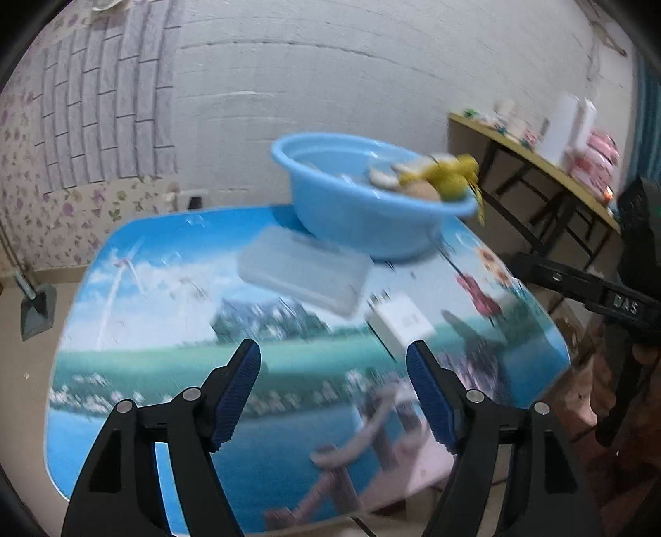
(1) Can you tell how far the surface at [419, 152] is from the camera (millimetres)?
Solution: 795
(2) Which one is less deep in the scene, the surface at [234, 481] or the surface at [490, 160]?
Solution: surface at [234, 481]
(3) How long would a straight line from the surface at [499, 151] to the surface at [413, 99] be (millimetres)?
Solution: 377
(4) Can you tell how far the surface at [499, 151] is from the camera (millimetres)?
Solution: 705
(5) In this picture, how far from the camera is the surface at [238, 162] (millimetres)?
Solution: 684
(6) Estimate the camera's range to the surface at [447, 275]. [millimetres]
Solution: 293
